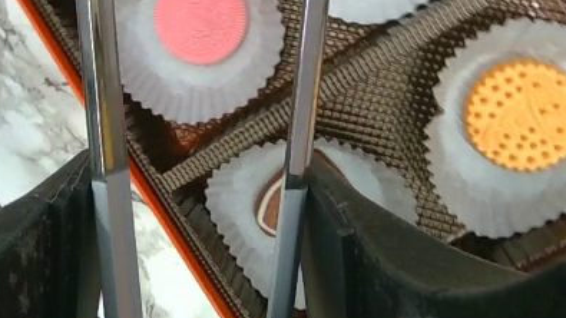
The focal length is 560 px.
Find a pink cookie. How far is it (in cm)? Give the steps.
Pixel: (201, 9)
Edges: (158, 31), (244, 3)
Size in the image = √((244 - 158)² + (31 - 3)²) = 90 px
Real size ≈ 4.3 cm
Distance from the camera = focal length × real size / size in the image = 560 × 4.3 / 90 = 26.8 cm
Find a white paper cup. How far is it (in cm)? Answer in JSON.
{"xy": [500, 202], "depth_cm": 24.8}
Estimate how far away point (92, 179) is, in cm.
12.4
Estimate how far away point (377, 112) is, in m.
0.257
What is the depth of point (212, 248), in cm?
25.0
